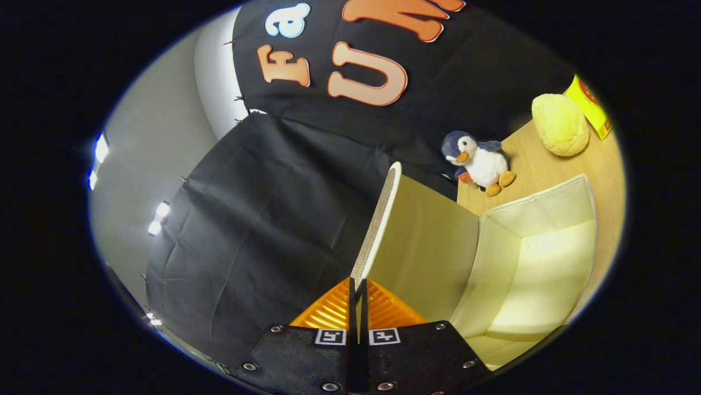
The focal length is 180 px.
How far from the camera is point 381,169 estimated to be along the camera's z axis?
0.890m

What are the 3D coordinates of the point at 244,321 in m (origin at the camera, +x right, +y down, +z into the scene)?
(-0.450, 0.575, 0.488)

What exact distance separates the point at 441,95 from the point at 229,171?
102.8 centimetres

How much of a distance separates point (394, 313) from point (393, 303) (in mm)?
12

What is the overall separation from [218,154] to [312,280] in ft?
3.068

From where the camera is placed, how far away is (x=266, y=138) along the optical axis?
3.094ft

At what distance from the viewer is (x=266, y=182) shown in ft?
2.667

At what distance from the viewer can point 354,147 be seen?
936 millimetres

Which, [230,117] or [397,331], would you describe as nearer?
[397,331]

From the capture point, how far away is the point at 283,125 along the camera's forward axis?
0.999 meters

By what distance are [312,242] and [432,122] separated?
73.6 centimetres

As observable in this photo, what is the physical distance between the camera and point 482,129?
527mm

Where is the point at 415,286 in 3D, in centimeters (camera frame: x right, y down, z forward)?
(6.3, 10.2, 15.5)

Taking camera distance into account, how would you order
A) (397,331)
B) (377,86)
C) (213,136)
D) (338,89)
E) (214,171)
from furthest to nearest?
(213,136), (214,171), (338,89), (377,86), (397,331)

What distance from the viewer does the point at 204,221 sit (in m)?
0.668

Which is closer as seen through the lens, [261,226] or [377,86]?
[377,86]

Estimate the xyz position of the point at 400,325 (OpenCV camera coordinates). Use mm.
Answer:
(26, 79, 74)

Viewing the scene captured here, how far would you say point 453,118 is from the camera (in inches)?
22.10

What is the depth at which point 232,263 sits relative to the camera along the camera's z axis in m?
0.608

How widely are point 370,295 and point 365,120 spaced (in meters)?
0.844

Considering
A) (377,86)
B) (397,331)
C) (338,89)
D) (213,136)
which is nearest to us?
(397,331)

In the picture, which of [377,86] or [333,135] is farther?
[333,135]

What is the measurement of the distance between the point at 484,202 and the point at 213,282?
1081 mm
